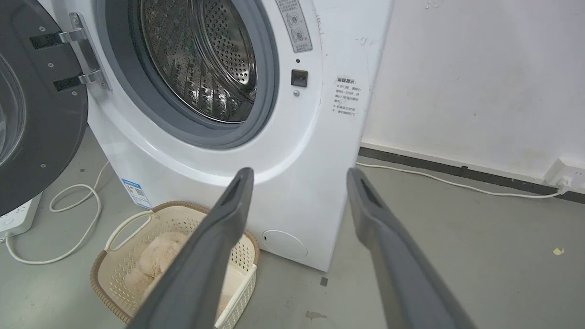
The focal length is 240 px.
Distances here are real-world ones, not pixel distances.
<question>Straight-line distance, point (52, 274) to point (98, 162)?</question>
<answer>46.9 centimeters.</answer>
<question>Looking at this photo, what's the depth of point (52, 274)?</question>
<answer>57.0 centimeters.</answer>
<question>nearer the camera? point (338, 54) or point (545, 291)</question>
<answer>Point (338, 54).</answer>
